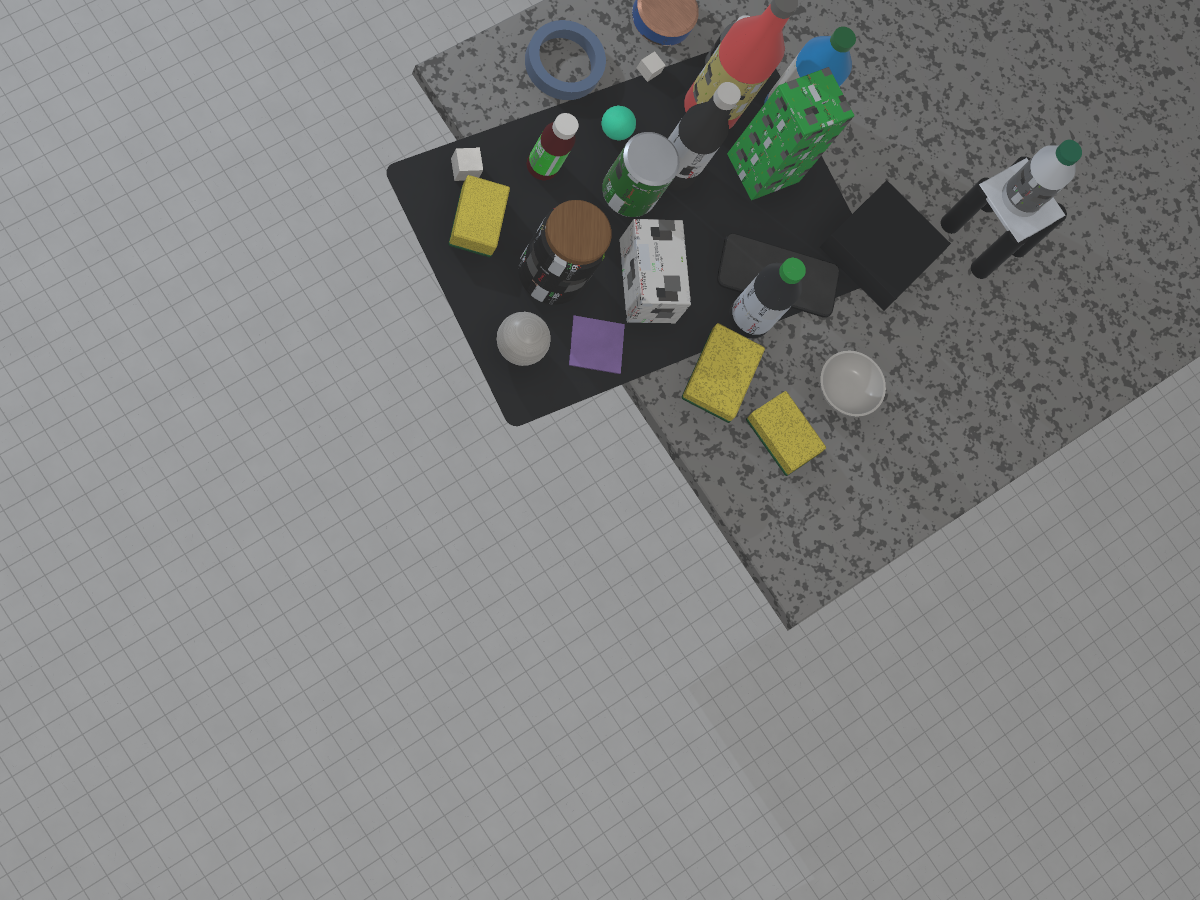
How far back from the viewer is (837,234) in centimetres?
319.0

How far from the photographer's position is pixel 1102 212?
3.363 metres

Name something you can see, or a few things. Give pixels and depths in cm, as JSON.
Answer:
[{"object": "cube", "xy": [466, 163], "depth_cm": 309.5}]

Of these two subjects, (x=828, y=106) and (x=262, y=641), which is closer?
(x=828, y=106)

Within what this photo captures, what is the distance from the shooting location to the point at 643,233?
3.087 metres

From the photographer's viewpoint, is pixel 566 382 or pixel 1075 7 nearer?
pixel 566 382

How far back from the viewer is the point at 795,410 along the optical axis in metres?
3.117

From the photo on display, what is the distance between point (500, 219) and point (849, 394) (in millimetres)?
508

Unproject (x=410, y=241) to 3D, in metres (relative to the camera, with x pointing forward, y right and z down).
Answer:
(3.912, -0.303, -0.334)

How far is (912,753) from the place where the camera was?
12.706 ft

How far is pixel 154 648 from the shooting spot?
360.6 centimetres

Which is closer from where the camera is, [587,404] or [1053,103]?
[1053,103]

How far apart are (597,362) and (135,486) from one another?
0.922m

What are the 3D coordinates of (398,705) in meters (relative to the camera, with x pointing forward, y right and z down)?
(3.677, -0.303, 0.385)

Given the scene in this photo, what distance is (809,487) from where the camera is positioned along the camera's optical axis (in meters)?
3.120

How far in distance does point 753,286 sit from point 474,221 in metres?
0.360

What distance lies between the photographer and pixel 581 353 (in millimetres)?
3089

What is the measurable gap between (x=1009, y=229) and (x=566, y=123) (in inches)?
23.59
